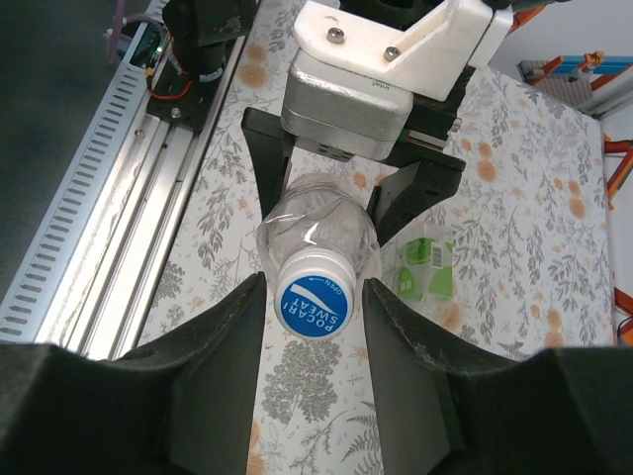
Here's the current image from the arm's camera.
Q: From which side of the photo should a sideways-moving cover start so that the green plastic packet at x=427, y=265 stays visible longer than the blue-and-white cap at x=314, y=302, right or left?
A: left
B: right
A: A
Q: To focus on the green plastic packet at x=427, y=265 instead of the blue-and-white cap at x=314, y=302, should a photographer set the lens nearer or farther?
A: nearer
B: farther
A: B
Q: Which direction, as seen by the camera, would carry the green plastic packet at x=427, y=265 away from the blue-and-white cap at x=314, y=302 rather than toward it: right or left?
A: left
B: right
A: B
